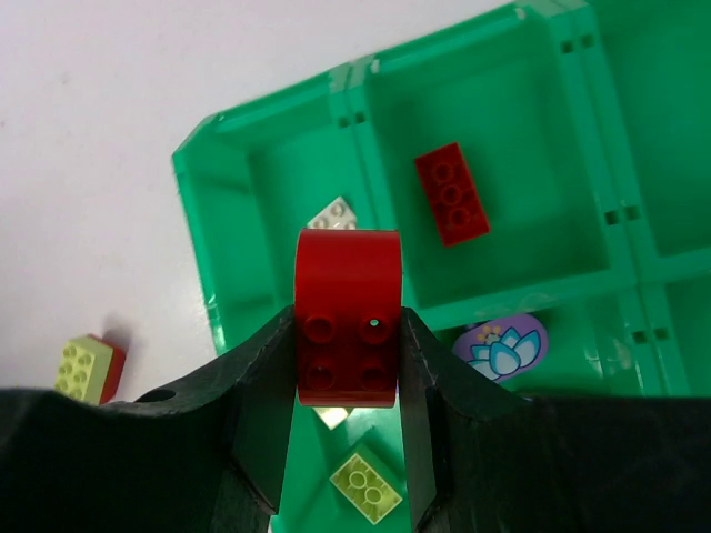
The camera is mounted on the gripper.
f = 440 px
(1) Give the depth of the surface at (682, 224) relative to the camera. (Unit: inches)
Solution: 10.8 inches
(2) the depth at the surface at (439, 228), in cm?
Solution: 28.7 centimetres
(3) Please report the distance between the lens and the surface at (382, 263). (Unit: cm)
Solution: 13.4 centimetres
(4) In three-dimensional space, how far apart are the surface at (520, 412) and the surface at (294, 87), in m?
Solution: 0.298 metres
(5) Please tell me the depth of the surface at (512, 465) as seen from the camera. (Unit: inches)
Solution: 1.6 inches
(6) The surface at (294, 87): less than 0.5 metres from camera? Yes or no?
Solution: yes
